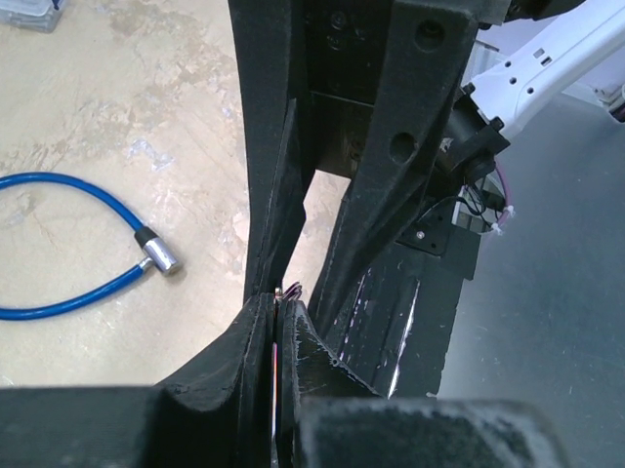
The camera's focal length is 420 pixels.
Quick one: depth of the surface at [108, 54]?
57.4 centimetres or so.
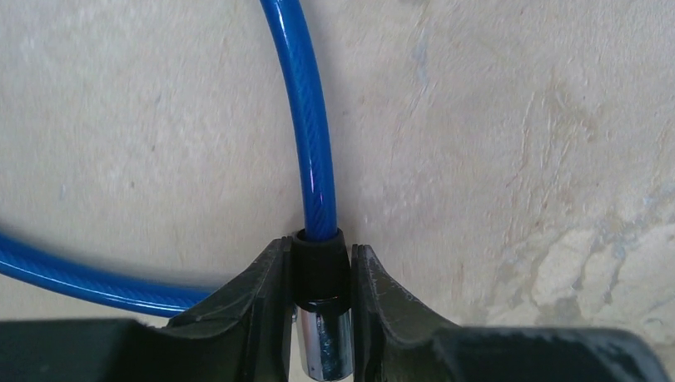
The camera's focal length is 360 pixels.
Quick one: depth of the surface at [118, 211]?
14.8 centimetres or so.
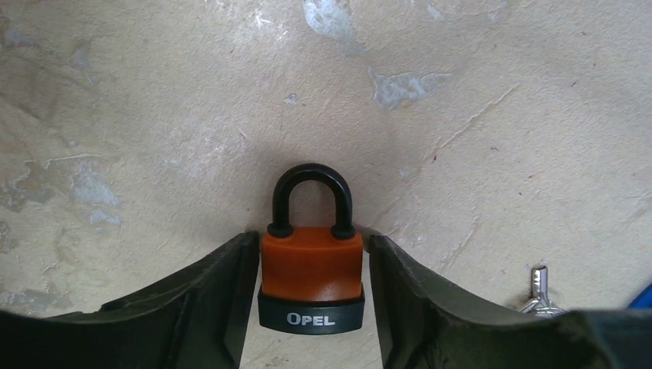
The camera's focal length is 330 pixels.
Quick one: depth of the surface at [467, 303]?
7.4 centimetres or so.
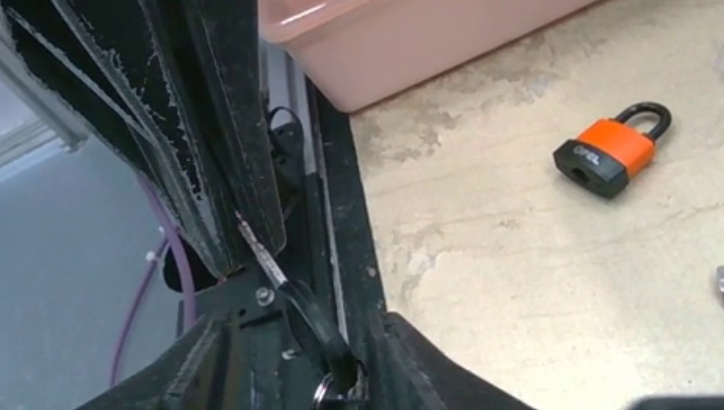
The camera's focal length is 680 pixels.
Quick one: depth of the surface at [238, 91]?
14.1 centimetres or so.
